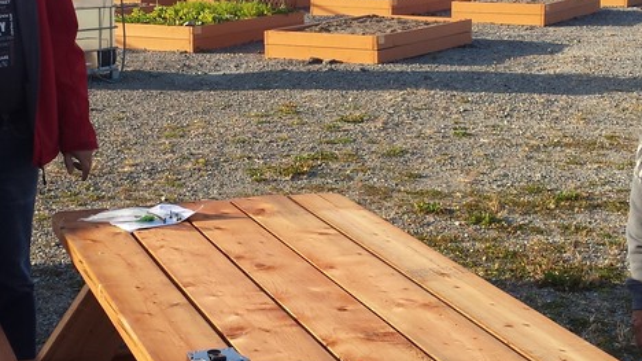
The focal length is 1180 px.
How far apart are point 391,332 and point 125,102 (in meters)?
7.08

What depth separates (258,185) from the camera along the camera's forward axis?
271 inches

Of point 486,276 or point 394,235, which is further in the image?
point 486,276

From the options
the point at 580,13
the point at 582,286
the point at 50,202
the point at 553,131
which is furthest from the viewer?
the point at 580,13

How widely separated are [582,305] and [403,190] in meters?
1.99

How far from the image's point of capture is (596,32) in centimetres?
1507

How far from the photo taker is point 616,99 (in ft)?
33.2

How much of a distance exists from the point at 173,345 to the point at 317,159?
16.4ft

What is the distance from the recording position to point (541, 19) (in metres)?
15.6

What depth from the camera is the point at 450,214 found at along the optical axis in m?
6.38

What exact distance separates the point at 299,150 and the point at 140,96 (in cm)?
244

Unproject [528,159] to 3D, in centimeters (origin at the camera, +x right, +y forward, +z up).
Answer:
(136, 782, 14)

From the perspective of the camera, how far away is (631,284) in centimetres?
362

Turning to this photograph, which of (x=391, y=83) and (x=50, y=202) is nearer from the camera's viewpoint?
(x=50, y=202)

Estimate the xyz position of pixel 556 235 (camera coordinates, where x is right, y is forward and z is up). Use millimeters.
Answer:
(1195, 6078, -276)

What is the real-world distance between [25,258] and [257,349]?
51.9 inches

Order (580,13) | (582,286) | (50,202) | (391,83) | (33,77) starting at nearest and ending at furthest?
1. (33,77)
2. (582,286)
3. (50,202)
4. (391,83)
5. (580,13)

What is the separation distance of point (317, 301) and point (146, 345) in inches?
20.9

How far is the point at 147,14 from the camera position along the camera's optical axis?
1347 centimetres

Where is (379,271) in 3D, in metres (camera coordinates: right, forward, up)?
(0.16, 3.24, -0.25)

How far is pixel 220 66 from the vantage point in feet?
38.2

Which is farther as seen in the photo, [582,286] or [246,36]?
[246,36]

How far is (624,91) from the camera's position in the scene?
413 inches
